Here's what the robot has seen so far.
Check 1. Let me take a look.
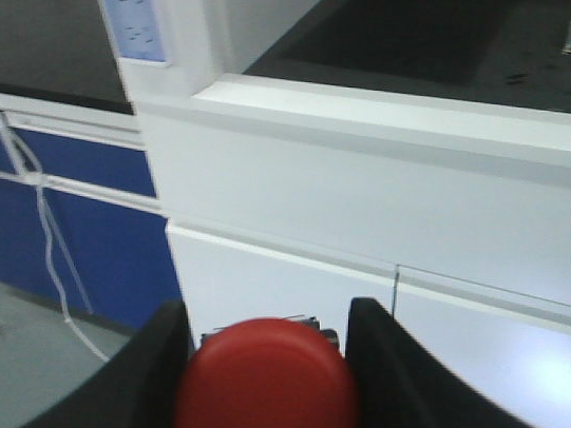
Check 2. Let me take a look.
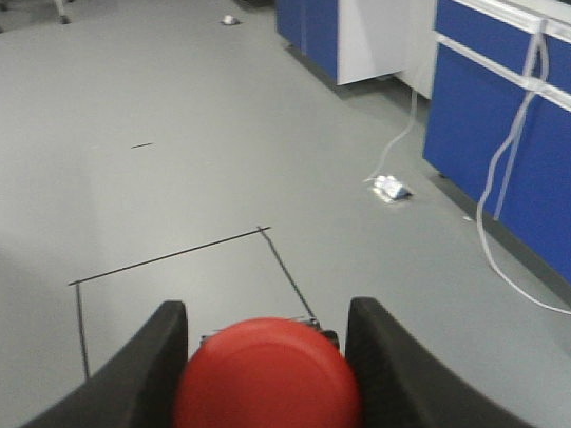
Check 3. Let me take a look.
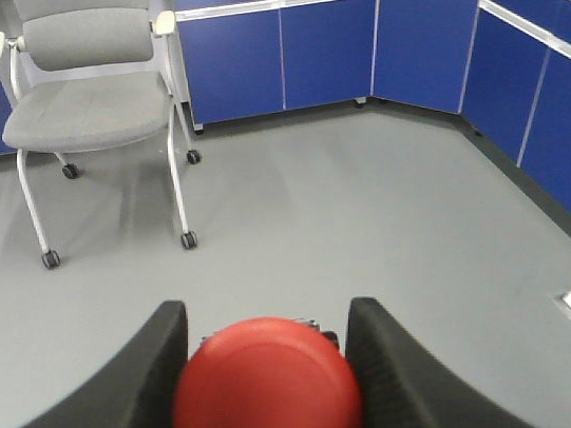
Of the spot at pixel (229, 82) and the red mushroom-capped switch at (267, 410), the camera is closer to the red mushroom-capped switch at (267, 410).
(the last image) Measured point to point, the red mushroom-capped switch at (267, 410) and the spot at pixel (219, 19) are 199 cm apart.
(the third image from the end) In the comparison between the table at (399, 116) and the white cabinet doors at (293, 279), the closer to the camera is the table.
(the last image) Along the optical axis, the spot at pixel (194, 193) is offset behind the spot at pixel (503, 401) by 73 cm.
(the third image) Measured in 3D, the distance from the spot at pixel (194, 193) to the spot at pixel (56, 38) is 69 cm.
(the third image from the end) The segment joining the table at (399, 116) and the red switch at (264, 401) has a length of 51 cm.
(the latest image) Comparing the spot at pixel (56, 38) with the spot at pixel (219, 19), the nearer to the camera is the spot at pixel (56, 38).
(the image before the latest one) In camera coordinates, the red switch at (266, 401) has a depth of 9 cm.
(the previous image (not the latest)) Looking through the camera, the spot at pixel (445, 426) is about 7 cm away.
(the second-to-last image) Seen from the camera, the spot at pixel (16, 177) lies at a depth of 205 cm.
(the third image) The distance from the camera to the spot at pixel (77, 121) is 146 cm.
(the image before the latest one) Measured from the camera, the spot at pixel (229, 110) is 240 cm away.
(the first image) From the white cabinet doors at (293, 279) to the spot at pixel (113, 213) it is 49 cm.
